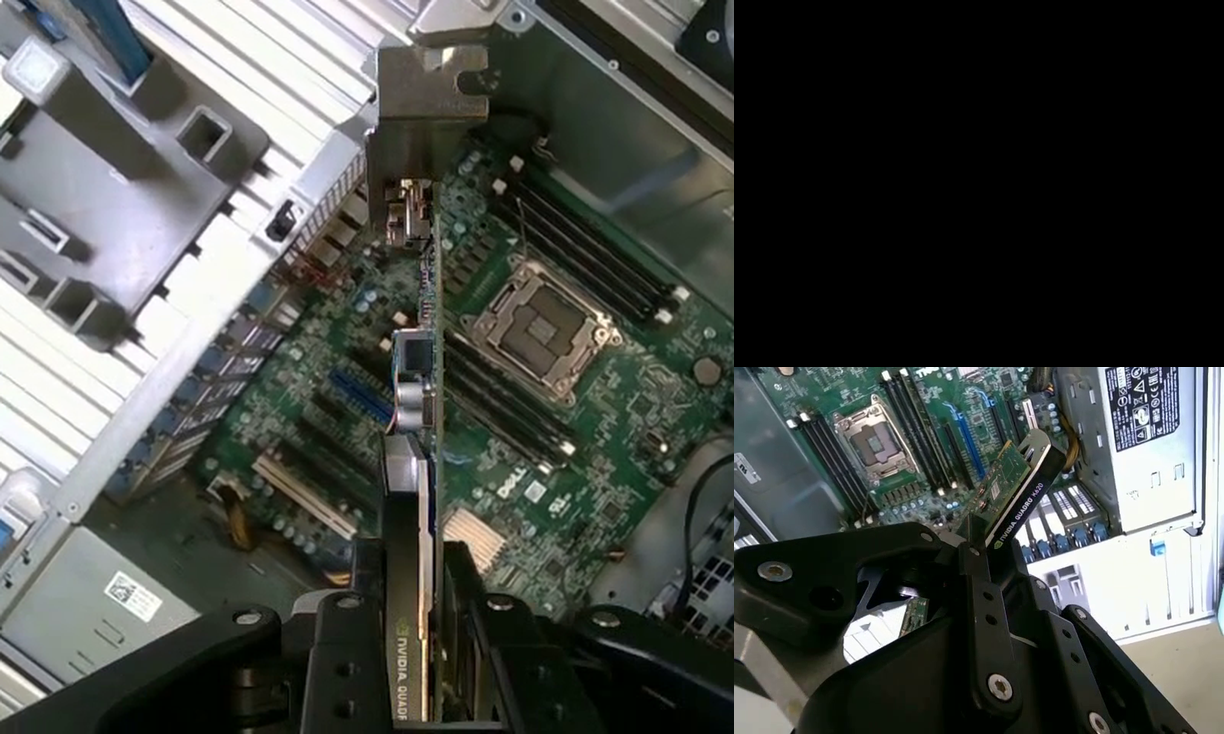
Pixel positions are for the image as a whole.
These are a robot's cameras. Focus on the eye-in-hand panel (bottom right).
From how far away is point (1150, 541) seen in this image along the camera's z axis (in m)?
0.304

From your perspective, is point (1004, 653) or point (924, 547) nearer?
point (1004, 653)

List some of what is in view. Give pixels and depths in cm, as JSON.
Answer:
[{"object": "gpu", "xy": [1017, 482], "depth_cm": 13.6}]

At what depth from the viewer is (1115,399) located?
233mm

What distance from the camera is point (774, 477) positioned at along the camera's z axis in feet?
1.094

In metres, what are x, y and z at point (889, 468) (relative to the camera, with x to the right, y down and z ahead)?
(-0.118, -0.109, 0.405)

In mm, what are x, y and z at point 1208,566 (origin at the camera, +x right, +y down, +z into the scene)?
(398, 30, 518)

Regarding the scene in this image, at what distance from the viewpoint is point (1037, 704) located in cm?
7.2

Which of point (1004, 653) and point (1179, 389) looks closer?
point (1004, 653)

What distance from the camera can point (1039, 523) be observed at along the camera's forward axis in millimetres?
361

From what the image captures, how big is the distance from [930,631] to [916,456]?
35.7 centimetres

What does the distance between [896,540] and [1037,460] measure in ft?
0.224

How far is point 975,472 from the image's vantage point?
0.409 meters

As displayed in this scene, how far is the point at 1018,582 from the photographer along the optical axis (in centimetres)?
12.8

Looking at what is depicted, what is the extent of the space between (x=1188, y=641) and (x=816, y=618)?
86.5 centimetres

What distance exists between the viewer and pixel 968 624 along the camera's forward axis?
0.078 m

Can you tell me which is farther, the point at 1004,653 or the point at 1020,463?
the point at 1020,463

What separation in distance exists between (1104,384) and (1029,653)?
0.226m
